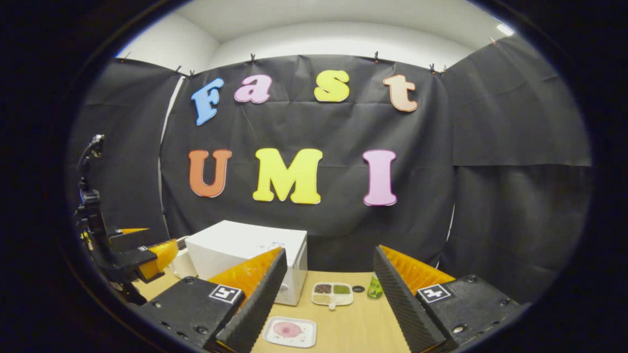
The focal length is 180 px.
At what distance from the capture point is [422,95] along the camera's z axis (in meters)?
0.777

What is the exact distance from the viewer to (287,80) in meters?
0.872

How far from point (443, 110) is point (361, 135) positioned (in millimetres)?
567

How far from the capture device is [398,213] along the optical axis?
2.656ft

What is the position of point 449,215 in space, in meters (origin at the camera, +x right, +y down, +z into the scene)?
(0.760, 0.248, 0.751)

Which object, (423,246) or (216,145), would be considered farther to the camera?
(216,145)

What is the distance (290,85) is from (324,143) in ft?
1.456

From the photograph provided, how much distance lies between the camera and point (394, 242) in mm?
809

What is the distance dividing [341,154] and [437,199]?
0.597m

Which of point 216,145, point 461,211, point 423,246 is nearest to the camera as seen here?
point 461,211

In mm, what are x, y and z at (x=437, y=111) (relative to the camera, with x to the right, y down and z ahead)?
(706, -441, 764)

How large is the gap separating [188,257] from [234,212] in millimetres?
433

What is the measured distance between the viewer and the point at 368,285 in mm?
595

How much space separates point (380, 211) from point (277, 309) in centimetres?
70.0

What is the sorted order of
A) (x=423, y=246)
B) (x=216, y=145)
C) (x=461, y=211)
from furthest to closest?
(x=216, y=145) → (x=423, y=246) → (x=461, y=211)

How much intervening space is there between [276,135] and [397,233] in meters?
0.866

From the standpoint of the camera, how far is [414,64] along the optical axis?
792 millimetres

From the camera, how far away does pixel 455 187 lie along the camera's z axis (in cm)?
74.6

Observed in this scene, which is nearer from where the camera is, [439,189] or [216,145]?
[439,189]

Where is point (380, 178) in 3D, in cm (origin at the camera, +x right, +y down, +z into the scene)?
(33.0, 0.9, 82.4)

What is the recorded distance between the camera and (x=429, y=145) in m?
0.782

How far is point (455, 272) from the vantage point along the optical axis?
57.3 centimetres
